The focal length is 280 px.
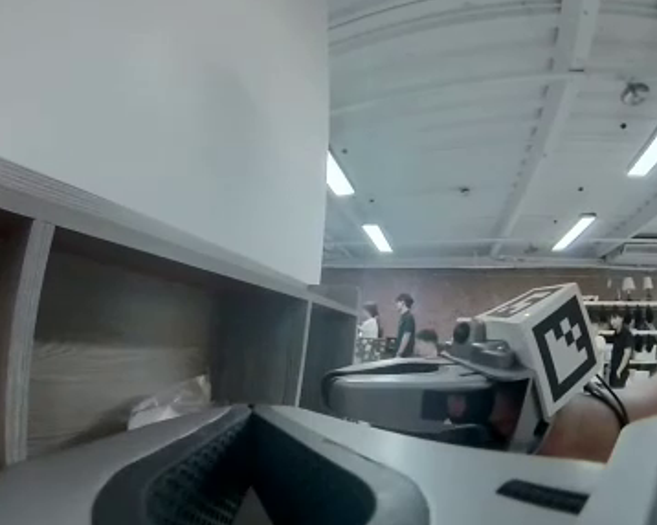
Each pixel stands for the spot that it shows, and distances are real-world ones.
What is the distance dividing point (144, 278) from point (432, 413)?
0.302 meters

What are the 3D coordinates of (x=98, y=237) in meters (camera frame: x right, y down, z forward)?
(-0.122, -0.014, 0.114)

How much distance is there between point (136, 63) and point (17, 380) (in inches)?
14.41

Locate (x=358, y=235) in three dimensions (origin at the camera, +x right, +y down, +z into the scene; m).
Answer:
(0.525, -0.455, 4.863)

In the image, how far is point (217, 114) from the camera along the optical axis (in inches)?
15.04

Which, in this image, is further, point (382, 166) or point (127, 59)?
point (382, 166)

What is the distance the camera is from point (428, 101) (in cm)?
200.9

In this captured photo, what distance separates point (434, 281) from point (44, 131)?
5.555 metres

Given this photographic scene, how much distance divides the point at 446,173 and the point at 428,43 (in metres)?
1.637

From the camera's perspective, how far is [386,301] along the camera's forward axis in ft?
17.424

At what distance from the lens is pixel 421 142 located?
2.508 m

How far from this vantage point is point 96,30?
0.602 ft

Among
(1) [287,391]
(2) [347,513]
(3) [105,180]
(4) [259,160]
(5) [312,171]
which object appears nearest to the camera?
(2) [347,513]

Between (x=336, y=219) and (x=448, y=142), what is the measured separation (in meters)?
2.145

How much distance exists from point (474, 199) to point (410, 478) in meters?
3.929

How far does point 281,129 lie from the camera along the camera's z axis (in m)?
0.569

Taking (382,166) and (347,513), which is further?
(382,166)

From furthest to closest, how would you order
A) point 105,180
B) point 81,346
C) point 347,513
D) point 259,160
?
point 259,160 → point 105,180 → point 81,346 → point 347,513

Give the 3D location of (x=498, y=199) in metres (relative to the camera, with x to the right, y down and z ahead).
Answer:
(2.149, -0.769, 3.387)

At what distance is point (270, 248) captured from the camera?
52.7 cm

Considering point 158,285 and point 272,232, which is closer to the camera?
point 158,285

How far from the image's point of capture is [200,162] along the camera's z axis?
1.155 feet

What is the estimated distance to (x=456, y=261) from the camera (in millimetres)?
5063
